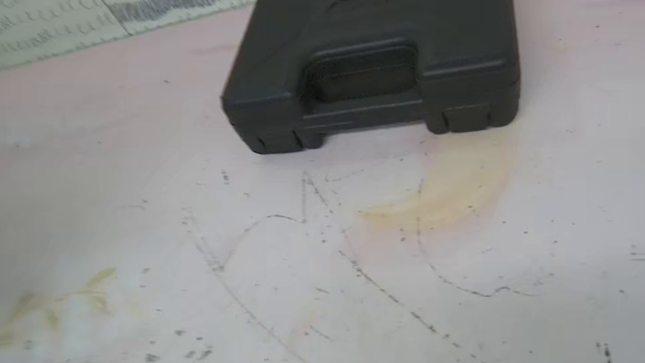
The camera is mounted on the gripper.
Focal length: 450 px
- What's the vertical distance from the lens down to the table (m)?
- 0.271 m
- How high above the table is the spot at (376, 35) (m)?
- 0.066 m
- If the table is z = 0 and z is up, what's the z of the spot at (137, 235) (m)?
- 0.000 m
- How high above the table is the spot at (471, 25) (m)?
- 0.064 m
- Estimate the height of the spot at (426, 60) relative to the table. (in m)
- 0.064 m
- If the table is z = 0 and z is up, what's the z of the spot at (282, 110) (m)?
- 0.053 m
